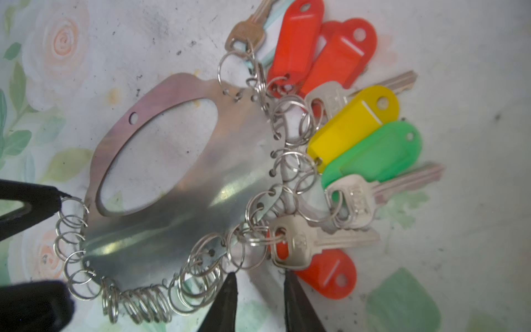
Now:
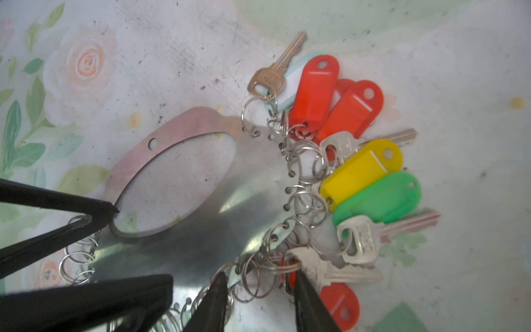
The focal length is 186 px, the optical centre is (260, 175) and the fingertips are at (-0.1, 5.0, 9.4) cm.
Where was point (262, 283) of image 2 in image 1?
[249, 255]
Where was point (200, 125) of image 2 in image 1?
[179, 93]
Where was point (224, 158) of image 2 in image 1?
[204, 127]
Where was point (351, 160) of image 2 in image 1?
[340, 114]
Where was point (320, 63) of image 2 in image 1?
[302, 5]
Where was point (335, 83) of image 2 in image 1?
[320, 26]
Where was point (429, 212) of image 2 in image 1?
[431, 166]
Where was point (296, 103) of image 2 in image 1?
[277, 55]
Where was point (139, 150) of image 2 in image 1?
[120, 127]
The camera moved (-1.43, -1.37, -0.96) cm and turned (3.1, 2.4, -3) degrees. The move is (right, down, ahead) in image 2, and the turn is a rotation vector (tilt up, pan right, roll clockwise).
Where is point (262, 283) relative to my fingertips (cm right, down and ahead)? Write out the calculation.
Same point in image 1: (249, 255)
Lens distortion: small
Corrected for the turn = (249, 255) rotated by (-3.1, -2.4, 3) degrees = (236, 267)
Disparity in x = 236 - 262 = -26 px
Pixels from centre = 236 - 260 = -24 px
Depth = (focal length * move right - pixels from centre * move ahead) / disparity = (186 * (-1.43) - (-24) * (-0.96)) / (-26) = (-265.98 - 23.04) / (-26) = -289.02 / (-26) = 11.1 cm
Right of the camera ≈ 0.1 cm
Down from the camera ≈ 6.0 cm
From the fingertips = (right, down, depth) - fingertips = (0.1, 6.0, 11.1) - (-0.1, 5.0, 9.4) = (0.2, 1.0, 1.7) cm
If I closed now, would that point be between the fingertips? maybe
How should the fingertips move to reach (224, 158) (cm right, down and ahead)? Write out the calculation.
Same point in image 1: (204, 127)
Lens distortion: small
Corrected for the turn = (204, 127) rotated by (-3.1, -2.4, 3) degrees = (199, 134)
Disparity in x = 199 - 224 = -25 px
Pixels from centre = 199 - 260 = -61 px
Depth = (focal length * move right - pixels from centre * move ahead) / disparity = (186 * (-1.43) - (-61) * (-0.96)) / (-25) = (-265.98 - 58.56) / (-25) = -324.54 / (-25) = 13.0 cm
Right of the camera = (x - centre x) * depth / focal length = (224 - 260) * 13.0 / 186 = -2.5 cm
Down from the camera = (y - centre y) * depth / focal length = (158 - 175) * 13.0 / 186 = -1.2 cm
From the fingertips = (right, down, depth) - fingertips = (-2.5, -1.2, 13.0) - (-0.1, 5.0, 9.4) = (-2.4, -6.2, 3.6) cm
If I closed now, would that point be between the fingertips? no
